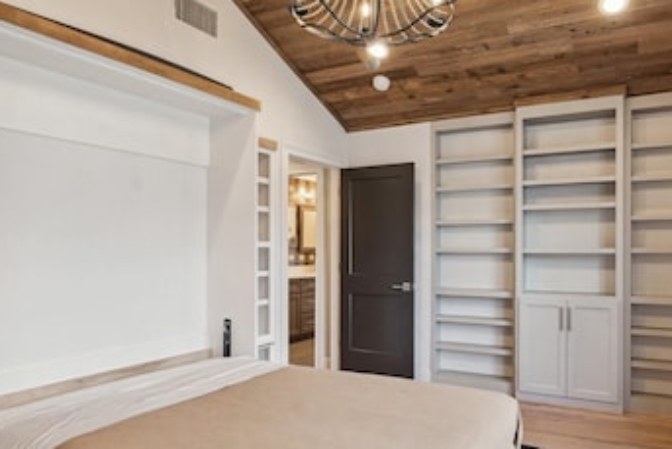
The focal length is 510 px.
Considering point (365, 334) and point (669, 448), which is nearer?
point (669, 448)

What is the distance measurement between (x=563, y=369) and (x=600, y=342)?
0.39m

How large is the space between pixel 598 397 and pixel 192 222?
340cm

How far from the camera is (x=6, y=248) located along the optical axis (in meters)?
2.72

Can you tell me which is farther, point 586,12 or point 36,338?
point 586,12

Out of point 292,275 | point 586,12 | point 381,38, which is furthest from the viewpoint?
point 292,275

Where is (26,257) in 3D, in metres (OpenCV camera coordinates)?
(-1.50, 0.17, 2.79)

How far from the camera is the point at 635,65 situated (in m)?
3.65

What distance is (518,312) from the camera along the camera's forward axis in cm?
425

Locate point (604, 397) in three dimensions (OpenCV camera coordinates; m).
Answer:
(2.19, 1.40, 3.80)

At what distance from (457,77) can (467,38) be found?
46 centimetres

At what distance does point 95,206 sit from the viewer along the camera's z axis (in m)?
3.10

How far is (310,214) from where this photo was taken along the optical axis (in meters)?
8.15

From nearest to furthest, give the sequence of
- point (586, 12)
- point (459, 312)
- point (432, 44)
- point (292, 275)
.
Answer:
point (586, 12)
point (432, 44)
point (459, 312)
point (292, 275)

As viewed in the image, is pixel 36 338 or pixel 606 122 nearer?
pixel 36 338

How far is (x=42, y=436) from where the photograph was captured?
205 centimetres

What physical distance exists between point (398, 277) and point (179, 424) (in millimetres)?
2999

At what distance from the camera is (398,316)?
486cm

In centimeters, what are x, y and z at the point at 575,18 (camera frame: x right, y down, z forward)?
(169, -144, 340)

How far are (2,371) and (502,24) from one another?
3.66 m

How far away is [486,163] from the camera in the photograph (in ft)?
15.4

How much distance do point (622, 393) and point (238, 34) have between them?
4124 millimetres

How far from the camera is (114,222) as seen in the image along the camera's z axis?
3197mm
